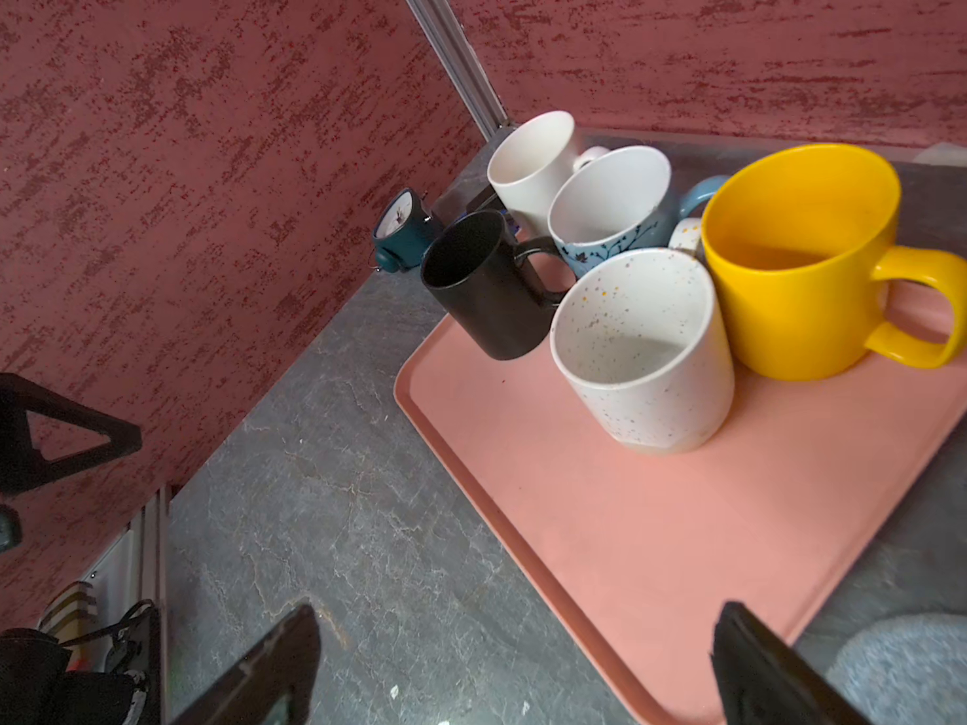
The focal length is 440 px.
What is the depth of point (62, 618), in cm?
53.6
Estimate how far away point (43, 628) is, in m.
0.534
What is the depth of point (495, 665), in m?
0.281
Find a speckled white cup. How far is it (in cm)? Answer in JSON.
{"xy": [641, 350], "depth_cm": 31.9}
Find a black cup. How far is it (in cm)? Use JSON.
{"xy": [479, 273], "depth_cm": 33.2}
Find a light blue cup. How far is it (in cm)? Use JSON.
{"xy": [619, 208], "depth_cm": 32.4}
